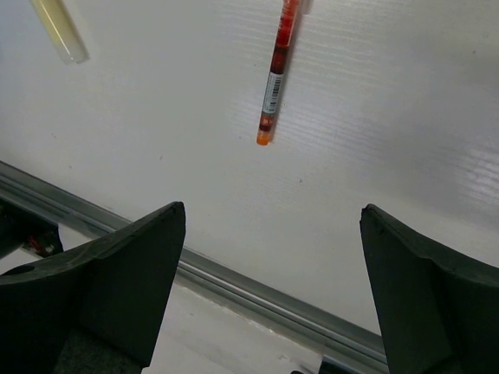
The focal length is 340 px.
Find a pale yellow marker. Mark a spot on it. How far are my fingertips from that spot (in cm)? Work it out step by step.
Where the fingertips would meet: pixel (271, 210), depth ≈ 14.9 cm
Pale yellow marker: pixel (74, 48), depth ≈ 30.2 cm
Ahead = object depth − fingertip depth = 30.2 − 14.9 = 15.3 cm
Right of the fingertips ≈ -18.4 cm
Down from the fingertips ≈ -12.6 cm
Straight-line distance = √(ahead² + right² + down²) = √(15.3² + (-18.4)² + (-12.6)²) = 27.0 cm
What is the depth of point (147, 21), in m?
0.261
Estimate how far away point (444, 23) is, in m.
0.180
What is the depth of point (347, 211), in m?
0.263
